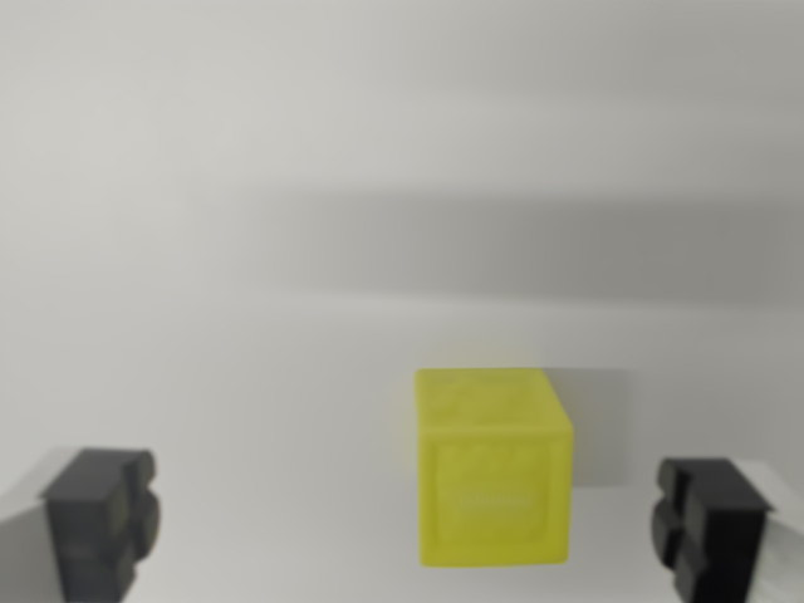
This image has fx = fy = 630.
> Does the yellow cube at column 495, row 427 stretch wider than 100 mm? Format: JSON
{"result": false}
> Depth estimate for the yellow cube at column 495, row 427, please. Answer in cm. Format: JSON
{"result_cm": 22.0}
